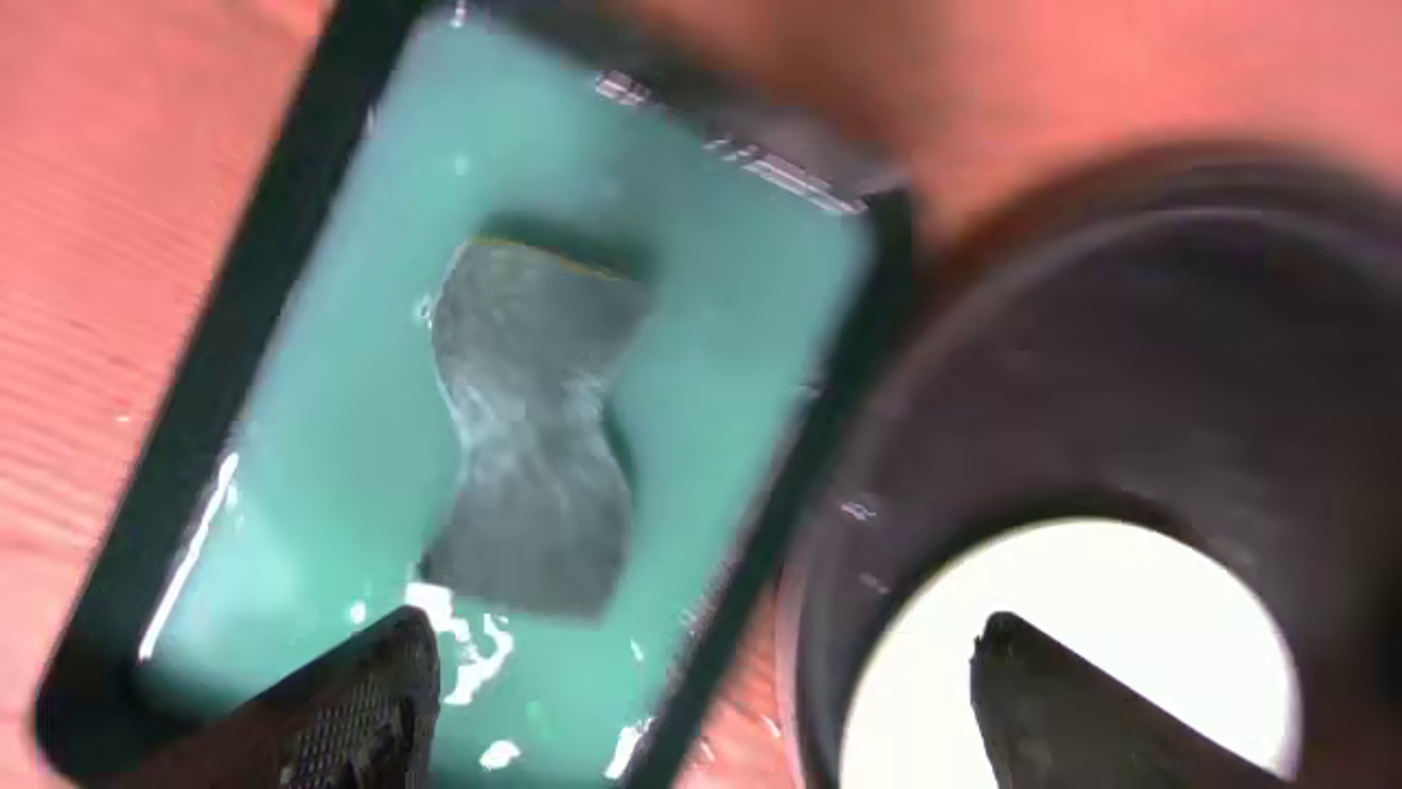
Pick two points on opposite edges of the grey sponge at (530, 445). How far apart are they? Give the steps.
Actual size: about 11.6 cm
Edges: (518, 612), (544, 251)
Apparent size = sqrt((544 - 518)^2 + (612 - 251)^2) = 362 px
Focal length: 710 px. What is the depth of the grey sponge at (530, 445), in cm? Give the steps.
Depth = focal length * actual size / apparent size = 710 * 11.6 / 362 = 22.8 cm
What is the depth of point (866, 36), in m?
0.255
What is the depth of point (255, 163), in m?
0.229
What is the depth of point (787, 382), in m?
0.262
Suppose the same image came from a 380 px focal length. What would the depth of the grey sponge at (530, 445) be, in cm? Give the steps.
Depth = focal length * actual size / apparent size = 380 * 11.6 / 362 = 12.2 cm
